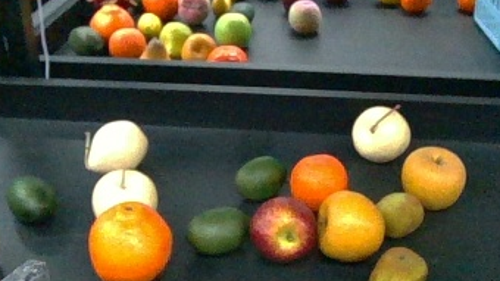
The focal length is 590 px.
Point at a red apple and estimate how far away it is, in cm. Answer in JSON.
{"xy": [283, 227], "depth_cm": 70.4}
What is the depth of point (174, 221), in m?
0.80
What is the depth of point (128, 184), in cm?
75.8
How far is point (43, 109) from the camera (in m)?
1.04
